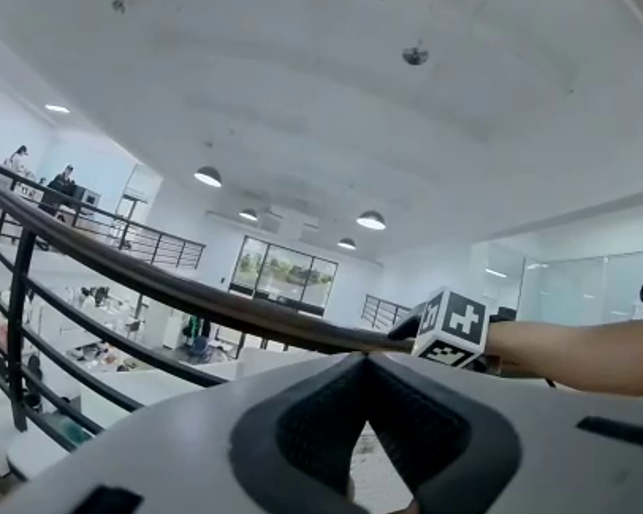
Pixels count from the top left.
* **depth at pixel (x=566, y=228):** 258 centimetres
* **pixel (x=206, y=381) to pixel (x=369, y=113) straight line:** 366 centimetres
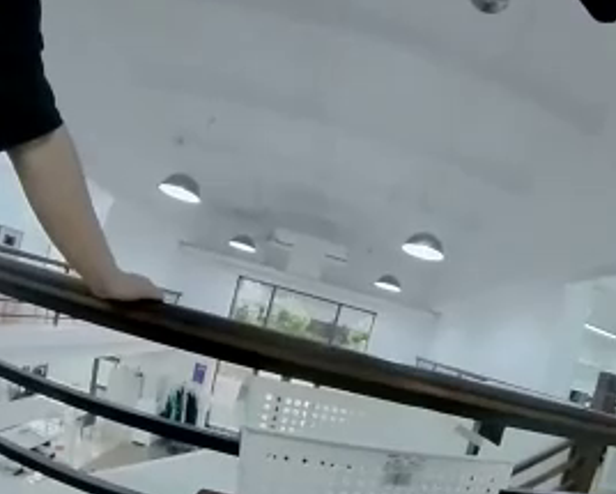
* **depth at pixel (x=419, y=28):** 283 centimetres
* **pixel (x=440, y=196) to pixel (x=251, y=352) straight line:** 487 centimetres
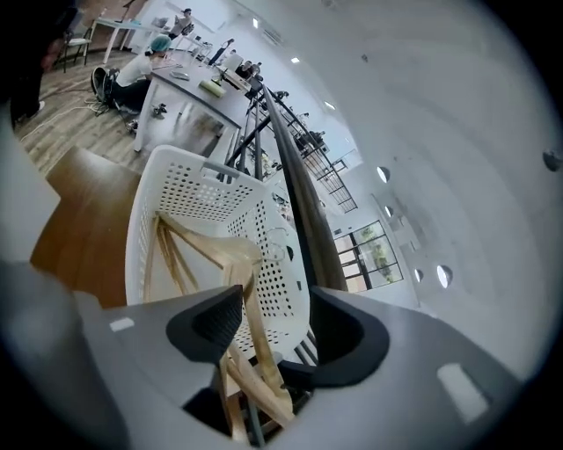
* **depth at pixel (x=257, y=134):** 93 centimetres
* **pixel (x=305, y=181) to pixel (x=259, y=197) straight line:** 16 centimetres
